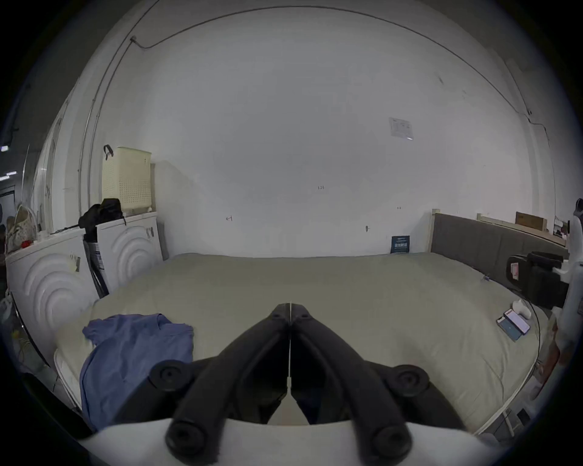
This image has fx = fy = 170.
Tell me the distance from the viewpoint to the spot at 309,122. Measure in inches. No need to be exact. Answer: 40
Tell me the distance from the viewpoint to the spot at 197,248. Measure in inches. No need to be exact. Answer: 48
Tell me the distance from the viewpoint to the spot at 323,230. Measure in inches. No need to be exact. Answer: 46
